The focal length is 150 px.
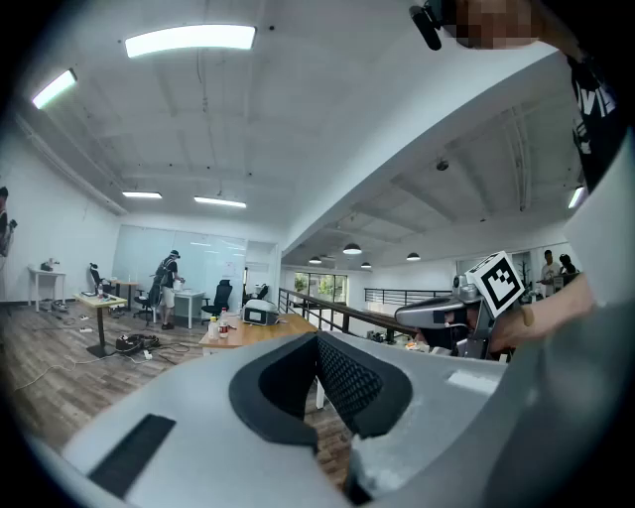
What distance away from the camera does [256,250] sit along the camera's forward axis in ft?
21.546

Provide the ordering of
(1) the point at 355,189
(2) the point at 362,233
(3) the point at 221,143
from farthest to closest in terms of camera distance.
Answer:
(2) the point at 362,233 > (3) the point at 221,143 > (1) the point at 355,189

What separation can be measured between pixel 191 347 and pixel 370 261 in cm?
754.9

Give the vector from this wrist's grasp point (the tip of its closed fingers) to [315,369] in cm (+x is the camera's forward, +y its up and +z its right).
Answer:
(-1.3, -3.3, -0.9)

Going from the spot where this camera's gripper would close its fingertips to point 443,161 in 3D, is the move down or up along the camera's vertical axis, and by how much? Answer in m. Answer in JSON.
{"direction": "up", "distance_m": 1.413}

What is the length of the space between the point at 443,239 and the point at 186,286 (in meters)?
8.631

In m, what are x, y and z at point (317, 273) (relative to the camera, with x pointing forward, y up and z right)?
(7.454, -0.889, 0.064)

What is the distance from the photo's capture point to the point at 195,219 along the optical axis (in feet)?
12.280

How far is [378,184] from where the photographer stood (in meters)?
1.282

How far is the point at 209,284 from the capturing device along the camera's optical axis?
3.616 metres

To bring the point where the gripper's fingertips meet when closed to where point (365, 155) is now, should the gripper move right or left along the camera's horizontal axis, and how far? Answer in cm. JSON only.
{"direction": "right", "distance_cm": 46.3}

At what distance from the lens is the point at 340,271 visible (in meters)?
7.720

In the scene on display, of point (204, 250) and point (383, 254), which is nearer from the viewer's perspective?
point (204, 250)

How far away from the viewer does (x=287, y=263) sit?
712.9 centimetres

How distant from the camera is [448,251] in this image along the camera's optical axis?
449.5 cm

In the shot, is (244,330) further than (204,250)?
No

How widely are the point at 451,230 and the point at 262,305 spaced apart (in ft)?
21.160

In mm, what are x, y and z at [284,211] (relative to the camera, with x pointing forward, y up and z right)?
(4745, 1443, -1064)

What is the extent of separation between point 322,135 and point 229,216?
11.417 ft

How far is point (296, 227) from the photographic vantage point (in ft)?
11.083

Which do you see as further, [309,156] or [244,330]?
[309,156]

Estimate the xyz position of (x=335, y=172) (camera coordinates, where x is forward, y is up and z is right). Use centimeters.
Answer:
(179.8, 109.3, 25.0)

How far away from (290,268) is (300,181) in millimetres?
4567

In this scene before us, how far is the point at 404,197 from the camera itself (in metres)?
3.578

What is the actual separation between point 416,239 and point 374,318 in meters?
6.051

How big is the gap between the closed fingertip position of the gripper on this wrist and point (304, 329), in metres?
1.437

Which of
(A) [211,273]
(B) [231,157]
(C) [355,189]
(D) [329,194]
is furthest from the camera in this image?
(A) [211,273]
